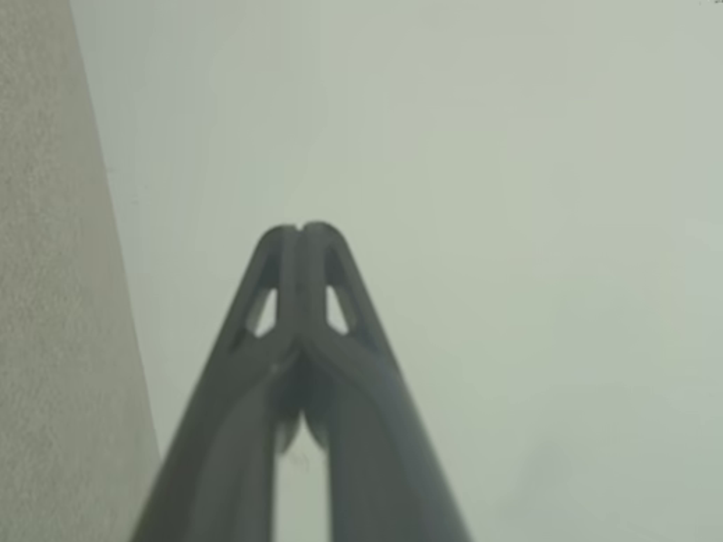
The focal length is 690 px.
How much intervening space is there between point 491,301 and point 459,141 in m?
0.21

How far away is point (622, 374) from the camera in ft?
2.64

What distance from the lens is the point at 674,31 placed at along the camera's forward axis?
1.899 feet

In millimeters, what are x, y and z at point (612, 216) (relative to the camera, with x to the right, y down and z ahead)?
(251, -56, 699)

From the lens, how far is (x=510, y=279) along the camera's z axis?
75.2 cm

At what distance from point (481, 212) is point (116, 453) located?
41.9cm

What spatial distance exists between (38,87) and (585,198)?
534 millimetres

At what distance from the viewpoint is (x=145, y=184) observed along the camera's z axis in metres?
0.66

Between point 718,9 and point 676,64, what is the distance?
0.06 metres

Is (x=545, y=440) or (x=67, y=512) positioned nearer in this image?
(x=67, y=512)

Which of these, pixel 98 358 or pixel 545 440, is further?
pixel 545 440

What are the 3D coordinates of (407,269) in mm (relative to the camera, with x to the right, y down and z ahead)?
(48, -3, 743)

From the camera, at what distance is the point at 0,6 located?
26.6 cm

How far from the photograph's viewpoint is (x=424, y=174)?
667 millimetres

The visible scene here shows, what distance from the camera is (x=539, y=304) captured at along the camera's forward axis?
773 millimetres

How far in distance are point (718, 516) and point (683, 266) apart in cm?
41.0

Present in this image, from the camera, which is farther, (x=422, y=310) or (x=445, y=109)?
(x=422, y=310)

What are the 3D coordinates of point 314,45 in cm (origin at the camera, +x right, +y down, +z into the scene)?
(-4.2, -19.6, 57.6)

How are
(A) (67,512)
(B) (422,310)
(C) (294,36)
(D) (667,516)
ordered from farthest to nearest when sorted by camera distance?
(D) (667,516)
(B) (422,310)
(C) (294,36)
(A) (67,512)

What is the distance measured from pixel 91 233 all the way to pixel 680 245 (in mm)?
580

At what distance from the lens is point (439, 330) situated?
0.80 metres

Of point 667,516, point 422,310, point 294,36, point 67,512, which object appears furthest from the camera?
point 667,516

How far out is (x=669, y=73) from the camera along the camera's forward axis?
1.981ft
